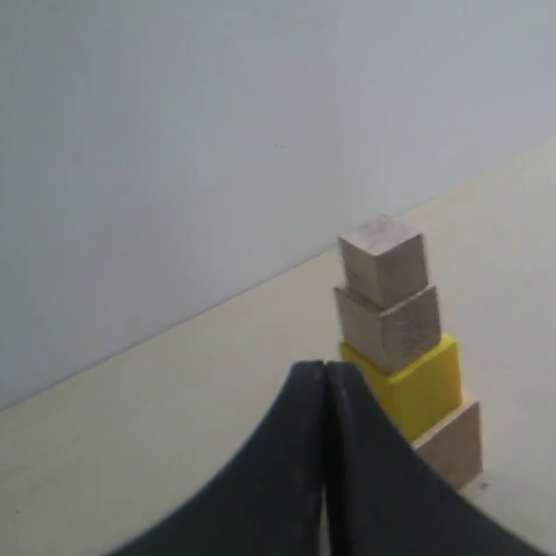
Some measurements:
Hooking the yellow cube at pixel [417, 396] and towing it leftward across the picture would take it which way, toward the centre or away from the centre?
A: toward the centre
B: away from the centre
A
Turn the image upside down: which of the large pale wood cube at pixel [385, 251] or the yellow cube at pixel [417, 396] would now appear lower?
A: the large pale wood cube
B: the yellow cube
A
